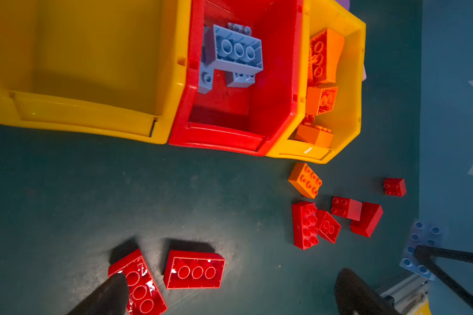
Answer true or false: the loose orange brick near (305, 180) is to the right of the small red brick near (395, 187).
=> False.
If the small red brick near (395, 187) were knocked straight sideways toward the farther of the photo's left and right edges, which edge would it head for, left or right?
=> Left.
